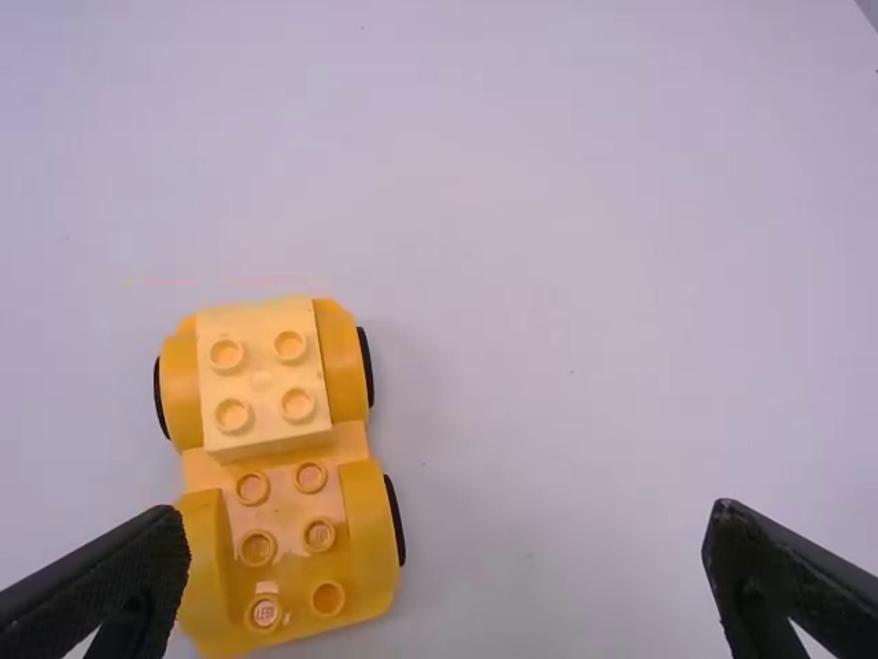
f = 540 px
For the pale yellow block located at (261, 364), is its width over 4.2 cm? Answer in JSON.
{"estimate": false}
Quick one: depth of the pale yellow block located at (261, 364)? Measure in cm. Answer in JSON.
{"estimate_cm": 14.0}
